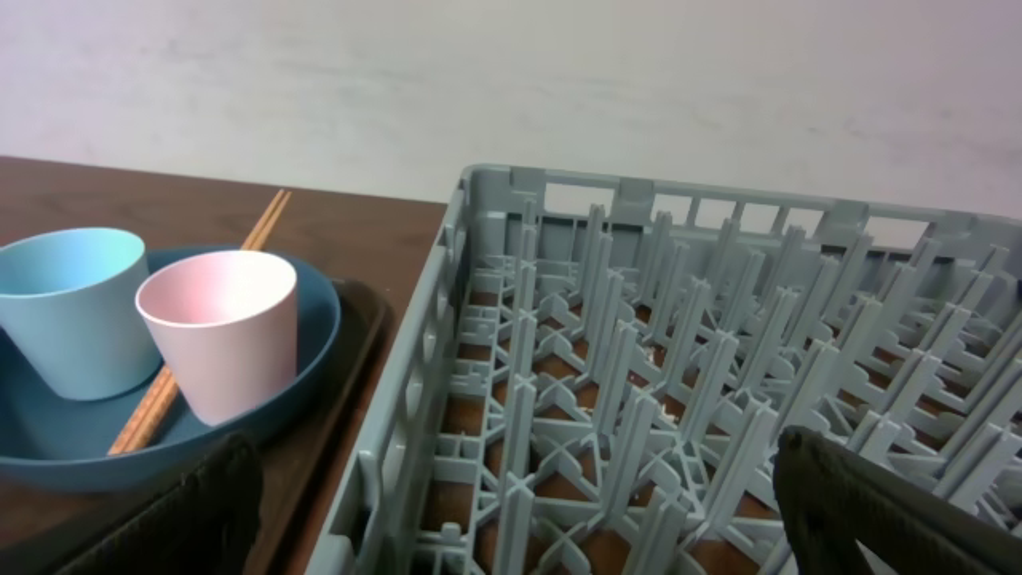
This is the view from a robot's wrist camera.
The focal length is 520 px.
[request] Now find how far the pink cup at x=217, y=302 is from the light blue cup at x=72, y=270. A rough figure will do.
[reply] 9 centimetres
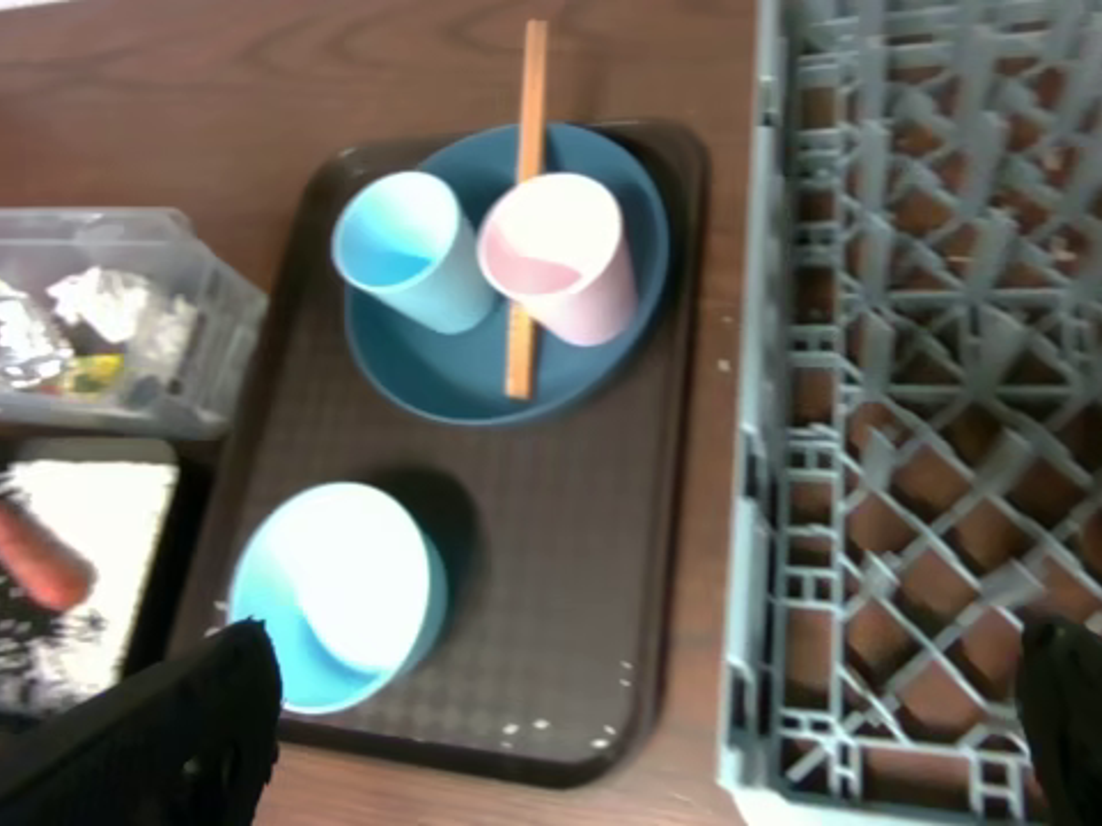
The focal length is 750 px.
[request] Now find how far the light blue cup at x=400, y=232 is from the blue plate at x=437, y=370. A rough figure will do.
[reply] 9 centimetres
